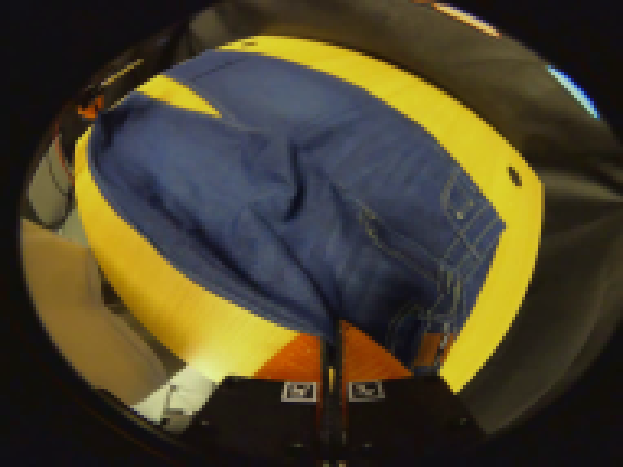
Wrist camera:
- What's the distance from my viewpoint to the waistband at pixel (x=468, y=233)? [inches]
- The waistband at pixel (x=468, y=233) sits about 8.5 inches away.
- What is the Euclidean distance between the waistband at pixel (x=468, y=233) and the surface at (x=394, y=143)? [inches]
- 6.8 inches or so.
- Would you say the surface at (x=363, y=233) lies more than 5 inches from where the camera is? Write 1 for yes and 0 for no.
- 1
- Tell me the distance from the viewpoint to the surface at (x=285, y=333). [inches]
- Looks like 7.3 inches.
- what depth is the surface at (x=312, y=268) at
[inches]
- The camera is 7.9 inches from the surface at (x=312, y=268).
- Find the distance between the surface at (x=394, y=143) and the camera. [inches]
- That's 9.7 inches.
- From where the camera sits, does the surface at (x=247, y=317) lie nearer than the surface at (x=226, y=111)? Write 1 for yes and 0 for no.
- 1
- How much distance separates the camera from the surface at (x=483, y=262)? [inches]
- About 8.2 inches from the camera.
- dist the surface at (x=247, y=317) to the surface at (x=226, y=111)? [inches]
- Around 12.6 inches.
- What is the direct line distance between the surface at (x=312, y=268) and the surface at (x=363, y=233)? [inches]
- About 2.6 inches.
